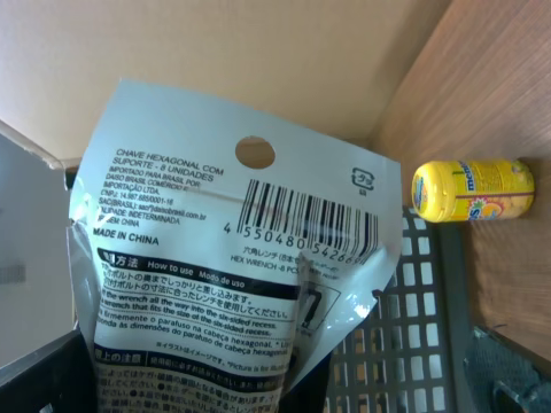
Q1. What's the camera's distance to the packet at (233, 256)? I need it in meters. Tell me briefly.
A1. Looking through the camera, the packet at (233, 256) is about 0.077 m away.

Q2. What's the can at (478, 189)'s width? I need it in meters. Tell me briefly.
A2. A grasp on the can at (478, 189) requires a jaw opening of about 0.051 m.

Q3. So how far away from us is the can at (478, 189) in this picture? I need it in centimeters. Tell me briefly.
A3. The range from the camera to the can at (478, 189) is 32.1 cm.

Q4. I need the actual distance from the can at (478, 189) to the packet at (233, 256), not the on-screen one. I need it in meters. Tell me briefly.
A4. The can at (478, 189) and the packet at (233, 256) sit about 0.302 m from each other.

